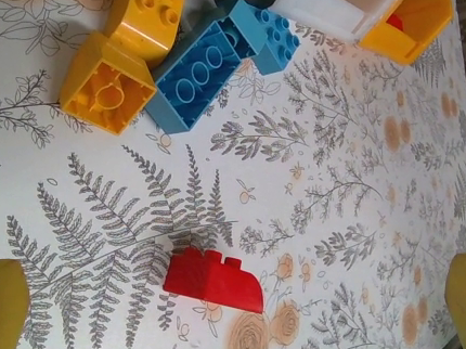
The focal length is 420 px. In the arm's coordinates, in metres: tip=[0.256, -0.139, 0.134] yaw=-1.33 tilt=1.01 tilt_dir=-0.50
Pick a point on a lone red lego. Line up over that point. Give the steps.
Lone red lego: at (212, 280)
Going straight down, the gripper lands at: (21, 251)
Offset right in the picture ≈ 0.082 m
Offset up in the picture ≈ -0.017 m
Picture right, in the arm's axes = (cos(yaw), sin(yaw)) = (cos(-1.33), sin(-1.33)) = (0.238, -0.971)
Picture up, in the arm's axes = (-sin(yaw), cos(yaw)) = (0.971, 0.238)
Move = offset right × picture right + offset up × picture up = 0.082 × (0.238, -0.971) + (-0.017) × (0.971, 0.238) = (0.003, -0.084) m
Target = tip + move = (0.256, -0.139) + (0.003, -0.084) = (0.259, -0.223) m
Length of the move = √(0.003² + (-0.084)²) = 0.084 m
Already lined up (within 0.02 m)? 0.084 ≥ 0.02, so no
